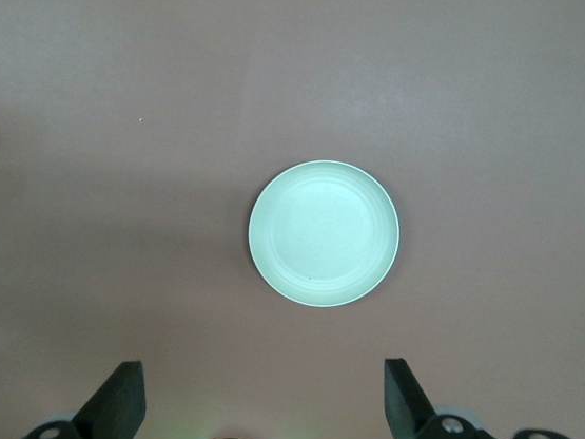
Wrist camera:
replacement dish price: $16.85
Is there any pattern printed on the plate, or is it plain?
It's plain, with no printed pattern apart from a tiny dark speck.

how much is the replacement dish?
The replacement dish is $16.85.

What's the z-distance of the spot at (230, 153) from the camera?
It's about 24.3in away.

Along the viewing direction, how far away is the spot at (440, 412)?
The camera is 26.7in from the spot at (440, 412).

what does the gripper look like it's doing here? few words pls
hovering open above a plate

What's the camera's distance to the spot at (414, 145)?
Roughly 23.7in.

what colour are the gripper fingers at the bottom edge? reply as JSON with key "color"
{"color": "black"}

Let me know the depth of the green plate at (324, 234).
That's 24.7in.

